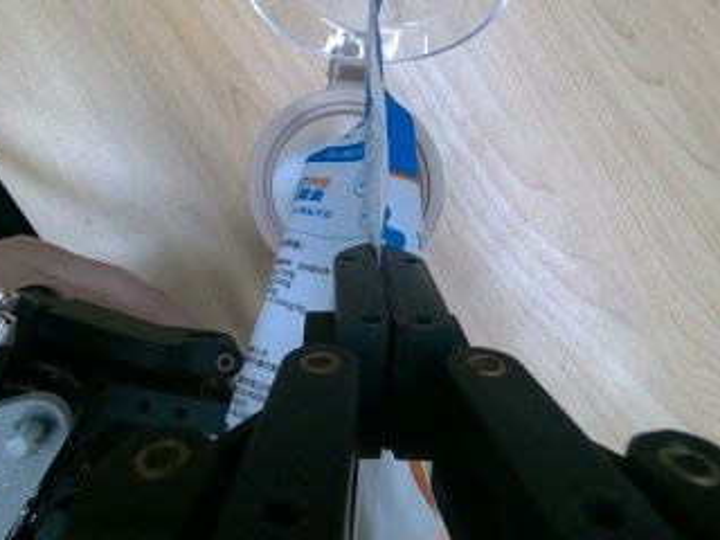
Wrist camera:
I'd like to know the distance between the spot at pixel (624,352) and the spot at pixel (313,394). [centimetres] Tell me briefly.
The distance separating the spot at pixel (624,352) and the spot at pixel (313,394) is roughly 30.0cm.
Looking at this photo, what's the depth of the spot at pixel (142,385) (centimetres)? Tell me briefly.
Relative to the camera, the spot at pixel (142,385) sits at a depth of 13.2cm.
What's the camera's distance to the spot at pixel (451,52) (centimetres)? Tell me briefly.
The spot at pixel (451,52) has a depth from the camera of 29.4cm.
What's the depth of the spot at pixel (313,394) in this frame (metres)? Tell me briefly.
From where the picture was taken, the spot at pixel (313,394) is about 0.066m away.
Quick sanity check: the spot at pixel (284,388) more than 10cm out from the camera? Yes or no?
No.
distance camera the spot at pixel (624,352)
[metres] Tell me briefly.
Measured from the camera, the spot at pixel (624,352) is 0.311m away.
